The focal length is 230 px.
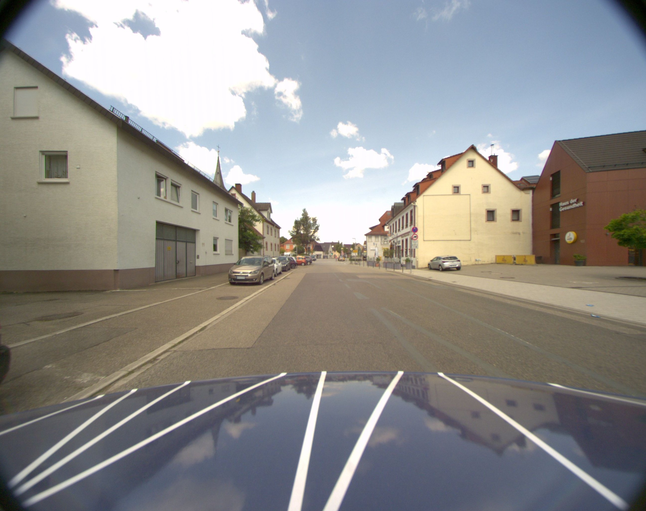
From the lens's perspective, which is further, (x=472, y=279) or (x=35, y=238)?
(x=472, y=279)

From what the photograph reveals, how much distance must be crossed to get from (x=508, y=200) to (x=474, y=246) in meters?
6.23

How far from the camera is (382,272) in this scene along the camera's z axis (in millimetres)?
25804

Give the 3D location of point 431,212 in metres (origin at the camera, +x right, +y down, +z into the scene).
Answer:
(12.28, -5.23, 25.91)

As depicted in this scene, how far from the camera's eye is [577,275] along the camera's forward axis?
15.3m

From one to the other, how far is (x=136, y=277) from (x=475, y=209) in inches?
1203

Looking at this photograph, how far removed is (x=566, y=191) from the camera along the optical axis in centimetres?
2029

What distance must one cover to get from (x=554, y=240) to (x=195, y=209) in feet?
106

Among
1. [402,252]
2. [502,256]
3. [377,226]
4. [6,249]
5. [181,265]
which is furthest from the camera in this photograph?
[377,226]

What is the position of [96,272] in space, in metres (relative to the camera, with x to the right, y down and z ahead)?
(-9.68, 0.60, 9.66)

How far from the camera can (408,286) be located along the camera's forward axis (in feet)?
45.0

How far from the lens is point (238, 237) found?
79.1ft

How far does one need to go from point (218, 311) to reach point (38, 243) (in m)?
9.54

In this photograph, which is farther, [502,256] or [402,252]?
[402,252]

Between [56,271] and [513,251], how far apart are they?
118 feet

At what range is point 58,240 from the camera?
9.66 meters

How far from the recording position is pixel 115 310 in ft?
22.5

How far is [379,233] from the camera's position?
6314 centimetres

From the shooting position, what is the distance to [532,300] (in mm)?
9493

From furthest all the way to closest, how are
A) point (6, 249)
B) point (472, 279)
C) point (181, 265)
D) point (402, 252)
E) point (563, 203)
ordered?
1. point (402, 252)
2. point (563, 203)
3. point (472, 279)
4. point (181, 265)
5. point (6, 249)

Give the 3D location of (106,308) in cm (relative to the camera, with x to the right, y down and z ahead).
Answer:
(-677, 157, 706)

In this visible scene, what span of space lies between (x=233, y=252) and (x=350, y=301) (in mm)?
17629

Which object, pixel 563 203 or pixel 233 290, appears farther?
pixel 563 203
